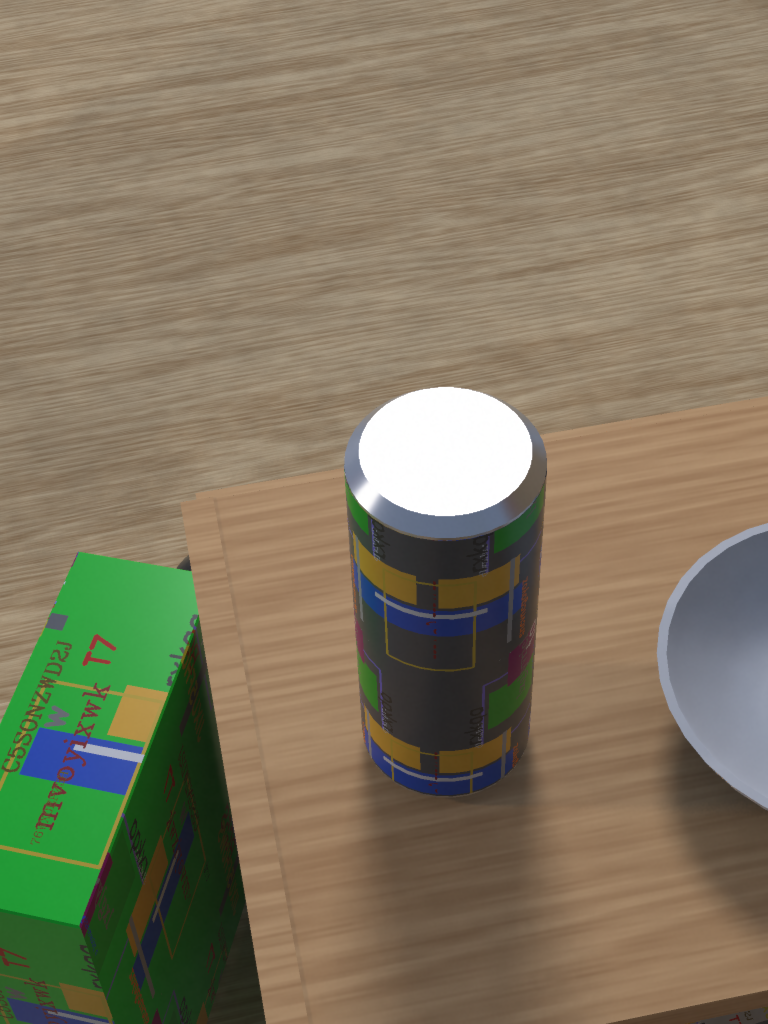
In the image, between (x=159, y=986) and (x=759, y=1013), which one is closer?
(x=159, y=986)

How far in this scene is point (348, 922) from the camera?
50.3cm

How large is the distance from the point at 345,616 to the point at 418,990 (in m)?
0.136

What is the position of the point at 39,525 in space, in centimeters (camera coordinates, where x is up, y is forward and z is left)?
(-1.4, 179.7, 36.3)

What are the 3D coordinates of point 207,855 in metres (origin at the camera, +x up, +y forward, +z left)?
(-0.149, 0.742, 0.077)

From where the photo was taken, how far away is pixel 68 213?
2125 mm

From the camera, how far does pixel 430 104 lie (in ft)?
7.375

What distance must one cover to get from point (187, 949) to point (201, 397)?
4.020 feet

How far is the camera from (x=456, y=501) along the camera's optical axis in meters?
0.431

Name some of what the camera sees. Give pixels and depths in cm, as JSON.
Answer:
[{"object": "can", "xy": [445, 585], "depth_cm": 44.4}]

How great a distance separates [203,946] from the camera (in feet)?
2.500

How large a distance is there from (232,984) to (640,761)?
342mm

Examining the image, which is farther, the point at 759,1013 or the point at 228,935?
the point at 228,935

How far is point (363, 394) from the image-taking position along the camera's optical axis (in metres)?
1.908

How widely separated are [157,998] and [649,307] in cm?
141.8

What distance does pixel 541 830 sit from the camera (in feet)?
1.711

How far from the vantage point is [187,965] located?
29.09 inches
